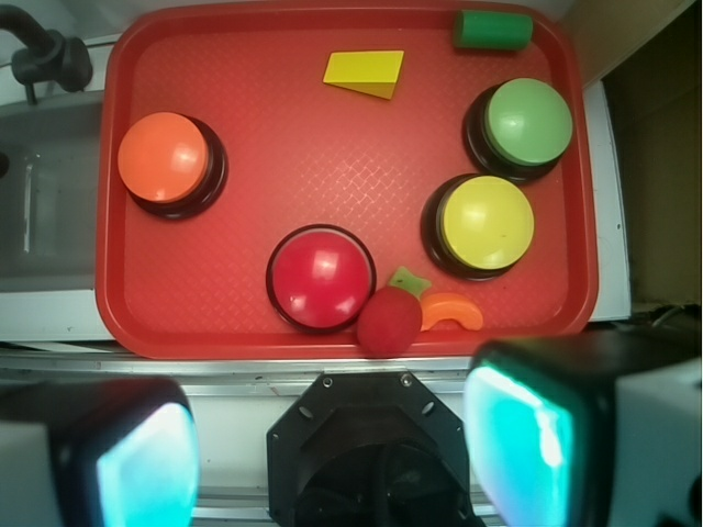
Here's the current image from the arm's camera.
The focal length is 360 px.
Say the depth of the yellow button at (486, 221). A rough figure will do. -> 0.27 meters
depth of the red tray at (308, 165)
A rough figure will do. -> 0.31 meters
At what distance from the camera does the spot at pixel (400, 381) appear? A rough figure will do. -> 0.28 meters
Estimate the camera's range to the spot at pixel (224, 321). A rough figure will do. -> 0.30 meters
Give me the depth of the spot at pixel (237, 187). A rough figure will do. -> 0.31 meters
